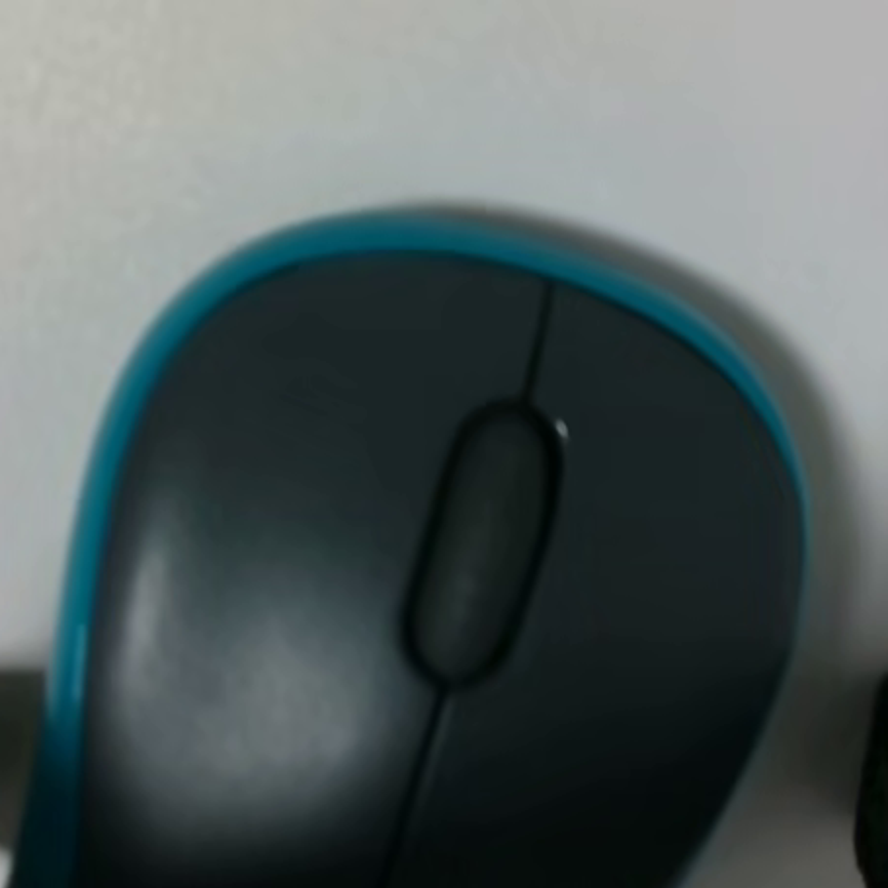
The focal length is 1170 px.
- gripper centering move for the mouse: 1 millimetre to the right; 35 millimetres up
